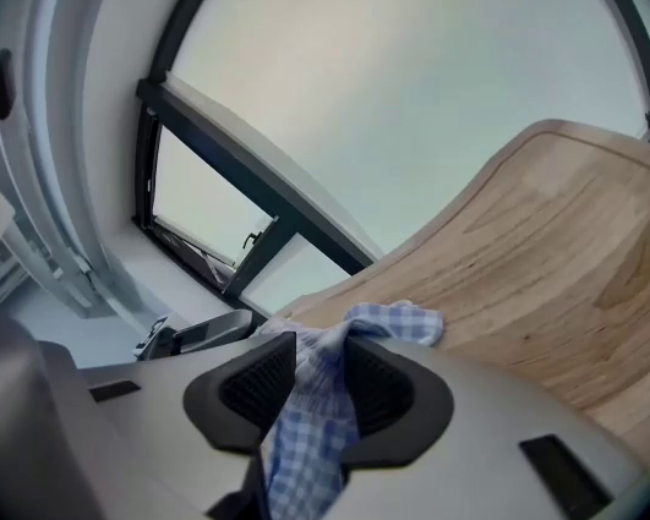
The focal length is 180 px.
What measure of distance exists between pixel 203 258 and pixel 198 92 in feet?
3.406

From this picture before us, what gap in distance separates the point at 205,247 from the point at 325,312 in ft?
3.963

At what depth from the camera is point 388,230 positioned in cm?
70.1

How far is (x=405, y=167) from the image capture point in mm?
531

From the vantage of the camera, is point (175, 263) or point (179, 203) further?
point (175, 263)

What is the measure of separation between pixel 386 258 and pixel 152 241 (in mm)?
1485

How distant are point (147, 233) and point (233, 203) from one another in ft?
2.573

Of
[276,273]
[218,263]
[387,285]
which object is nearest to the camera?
[387,285]

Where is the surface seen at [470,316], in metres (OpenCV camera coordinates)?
(0.125, 0.051, 0.136)

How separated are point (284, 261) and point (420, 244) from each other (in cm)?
73.1

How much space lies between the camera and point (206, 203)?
0.894 m

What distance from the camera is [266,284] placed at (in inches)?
42.24

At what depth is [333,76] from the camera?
1.296 ft

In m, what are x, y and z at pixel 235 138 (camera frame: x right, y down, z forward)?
(-0.328, -0.439, 0.550)

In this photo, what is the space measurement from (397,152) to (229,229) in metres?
0.973

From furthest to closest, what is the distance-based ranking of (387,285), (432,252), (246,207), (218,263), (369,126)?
1. (218,263)
2. (246,207)
3. (369,126)
4. (387,285)
5. (432,252)

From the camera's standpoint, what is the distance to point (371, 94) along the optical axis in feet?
1.353

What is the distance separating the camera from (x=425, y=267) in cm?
21.6

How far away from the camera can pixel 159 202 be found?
926 millimetres

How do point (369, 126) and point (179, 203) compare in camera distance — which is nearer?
point (369, 126)

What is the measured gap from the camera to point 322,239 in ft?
2.152

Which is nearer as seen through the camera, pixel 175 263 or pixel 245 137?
pixel 245 137

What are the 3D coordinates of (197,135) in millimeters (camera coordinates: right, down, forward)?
(-452, -434, 485)
